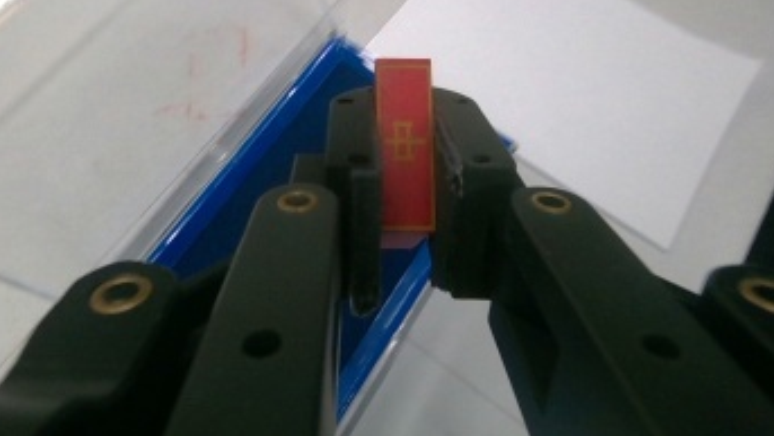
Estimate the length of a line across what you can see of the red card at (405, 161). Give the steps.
Physical size ~ 3.7 cm
Edges: (405, 59), (405, 233)
Apparent size = 233 - 59 = 174 px
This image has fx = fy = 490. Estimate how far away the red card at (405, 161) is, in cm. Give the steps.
Distance from the camera = focal length * physical size / apparent size = 490 * 3.7 / 174 = 10.4 cm
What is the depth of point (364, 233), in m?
0.09
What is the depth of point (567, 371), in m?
0.06
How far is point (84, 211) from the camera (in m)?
0.18
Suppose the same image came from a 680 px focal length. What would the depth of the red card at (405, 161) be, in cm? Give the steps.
Distance from the camera = focal length * physical size / apparent size = 680 * 3.7 / 174 = 14.5 cm
